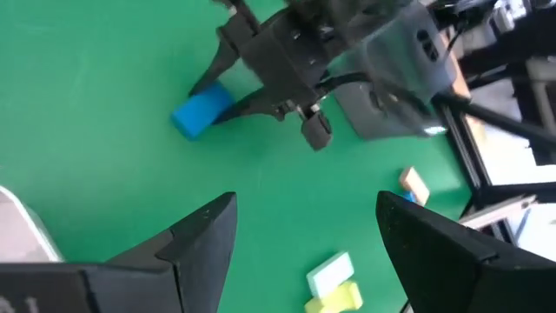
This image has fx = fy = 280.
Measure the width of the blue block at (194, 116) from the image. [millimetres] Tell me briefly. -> I'd estimate 29 millimetres.
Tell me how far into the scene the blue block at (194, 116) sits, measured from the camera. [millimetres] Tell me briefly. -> The camera is 268 millimetres from the blue block at (194, 116).
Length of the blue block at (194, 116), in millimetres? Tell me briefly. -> It's about 59 millimetres long.
